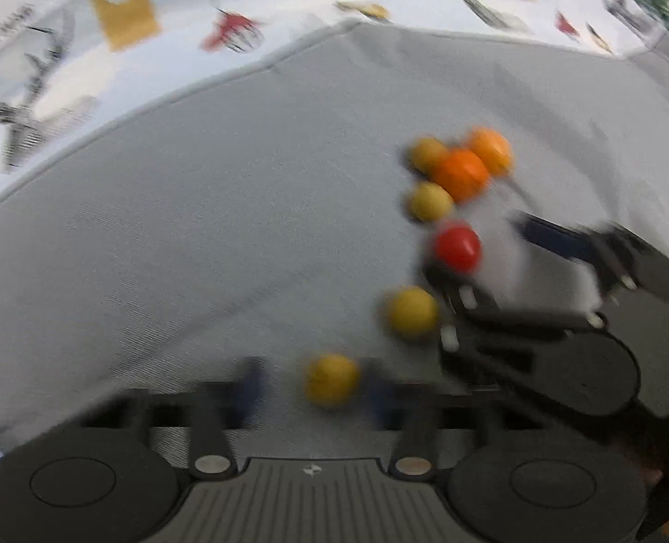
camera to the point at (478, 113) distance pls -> 23.9 centimetres.
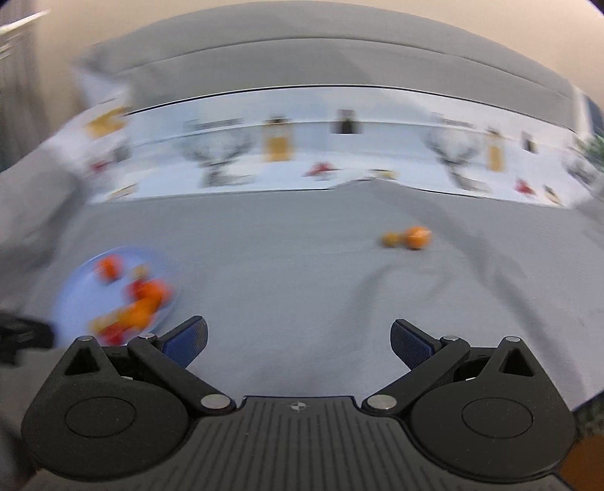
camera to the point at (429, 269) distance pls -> 38.8 centimetres.
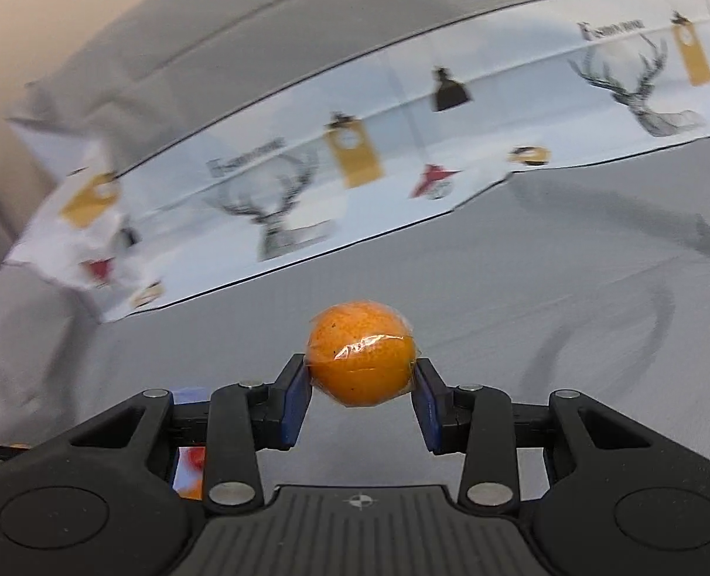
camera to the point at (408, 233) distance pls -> 53.3 centimetres.
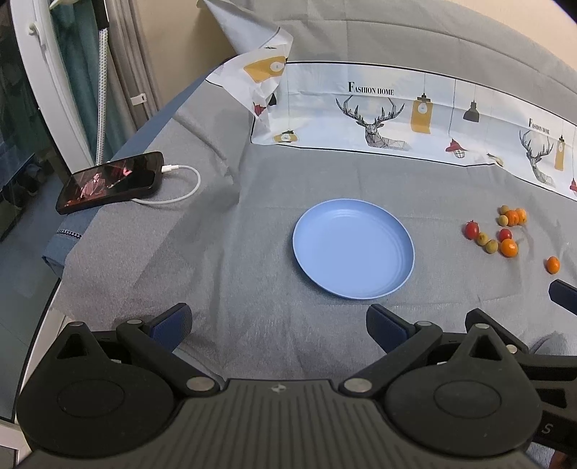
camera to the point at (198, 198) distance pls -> 33.5 centimetres.
